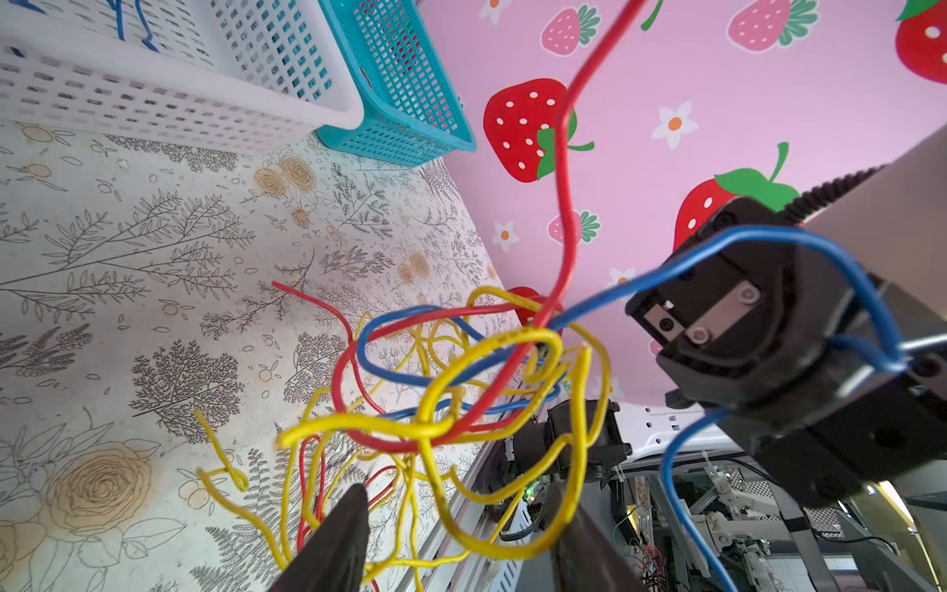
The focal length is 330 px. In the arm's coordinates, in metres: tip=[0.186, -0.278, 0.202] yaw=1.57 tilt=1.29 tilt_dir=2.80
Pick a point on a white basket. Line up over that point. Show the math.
White basket: at (80, 79)
Where the gripper would land: (202, 552)
Gap right in the image ~ -0.155 m
Gap up in the image ~ 0.174 m
Image right, in the arm's axes = (cos(yaw), sin(yaw)) = (cos(1.57), sin(1.57)) = (0.001, 1.000)
Image up, in the arm's axes = (-sin(yaw), cos(yaw)) = (-1.000, 0.001)
Move = gap right * image right + gap up * image up = -0.155 * (0.001, 1.000) + 0.174 * (-1.000, 0.001) = (-0.174, -0.155) m
New position = tip + move = (0.186, -0.278) + (-0.174, -0.155) = (0.012, -0.433) m
Length of the move = sqrt((-0.174)**2 + (-0.155)**2) = 0.233 m
Lined up already (within 0.02 m)? 0.233 >= 0.02, so no
